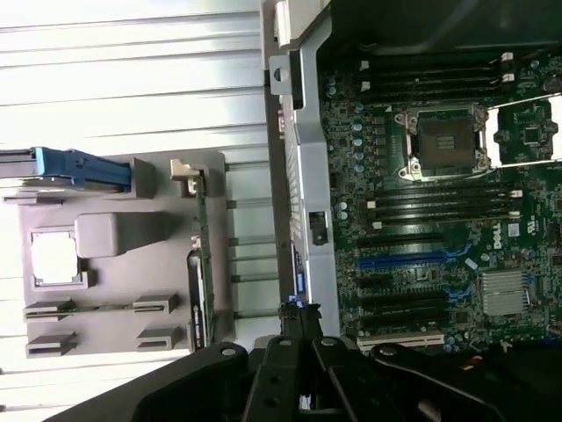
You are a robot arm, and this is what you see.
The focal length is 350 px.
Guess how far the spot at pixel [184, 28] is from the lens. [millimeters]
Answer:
Approximately 366 mm
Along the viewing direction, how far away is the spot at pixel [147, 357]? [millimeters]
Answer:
Approximately 371 mm
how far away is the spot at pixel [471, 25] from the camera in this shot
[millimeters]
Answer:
Approximately 303 mm
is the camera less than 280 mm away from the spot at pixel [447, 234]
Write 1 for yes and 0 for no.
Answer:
0
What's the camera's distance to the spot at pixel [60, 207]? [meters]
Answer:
Approximately 0.361 m
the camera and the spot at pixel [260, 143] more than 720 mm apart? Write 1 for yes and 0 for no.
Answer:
0
